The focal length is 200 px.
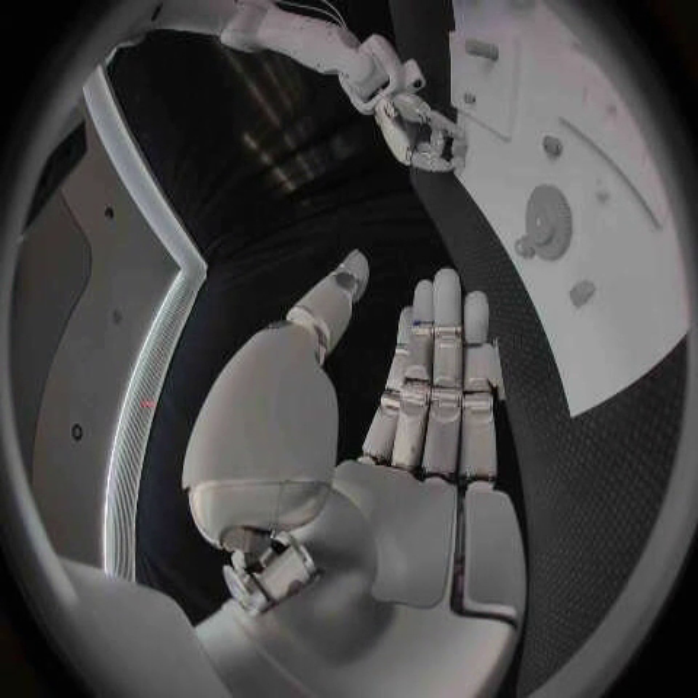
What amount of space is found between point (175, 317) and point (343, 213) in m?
1.391

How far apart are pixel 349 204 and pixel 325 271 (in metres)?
0.541

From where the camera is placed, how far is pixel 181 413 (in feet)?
2.790

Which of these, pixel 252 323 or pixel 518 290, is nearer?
pixel 518 290

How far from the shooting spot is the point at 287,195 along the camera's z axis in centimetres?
130.8

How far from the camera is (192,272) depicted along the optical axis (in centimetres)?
127.7

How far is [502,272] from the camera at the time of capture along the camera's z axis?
24.7 centimetres

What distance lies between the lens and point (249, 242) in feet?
4.864

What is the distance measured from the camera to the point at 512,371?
0.832 feet

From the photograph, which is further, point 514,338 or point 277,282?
point 277,282

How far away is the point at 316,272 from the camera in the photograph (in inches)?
41.01

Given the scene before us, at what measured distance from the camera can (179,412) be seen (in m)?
0.860

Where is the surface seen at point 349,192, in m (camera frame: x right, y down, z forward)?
(-0.020, -0.857, 1.199)

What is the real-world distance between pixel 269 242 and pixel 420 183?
120.7cm

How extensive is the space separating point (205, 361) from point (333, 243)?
0.945 meters

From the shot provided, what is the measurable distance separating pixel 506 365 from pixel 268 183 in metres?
1.655

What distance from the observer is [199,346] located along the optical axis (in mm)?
1044

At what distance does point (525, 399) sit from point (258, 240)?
5.877ft

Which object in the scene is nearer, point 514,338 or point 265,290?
point 514,338

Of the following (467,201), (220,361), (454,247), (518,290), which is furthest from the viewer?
(220,361)

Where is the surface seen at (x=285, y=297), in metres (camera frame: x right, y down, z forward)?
(-0.362, -0.224, 1.023)

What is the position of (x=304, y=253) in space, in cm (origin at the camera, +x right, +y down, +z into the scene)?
(-29.8, -47.5, 115.8)

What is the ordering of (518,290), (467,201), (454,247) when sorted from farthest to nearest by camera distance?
(454,247) > (467,201) > (518,290)
